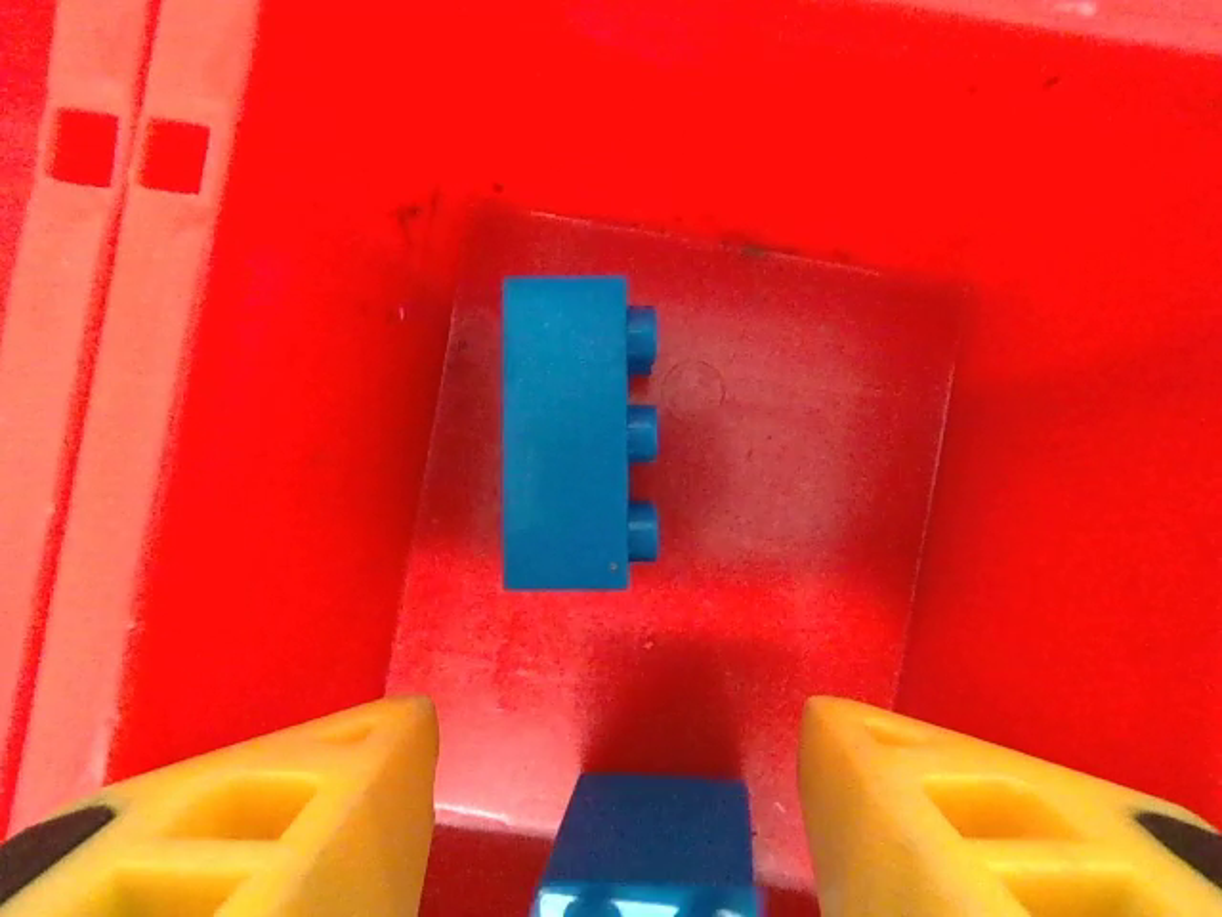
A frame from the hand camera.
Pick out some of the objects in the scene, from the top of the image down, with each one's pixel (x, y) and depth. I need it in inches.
1. blue toy brick: [571, 346], 4.5 in
2. blue toy brick: [625, 845], 4.5 in

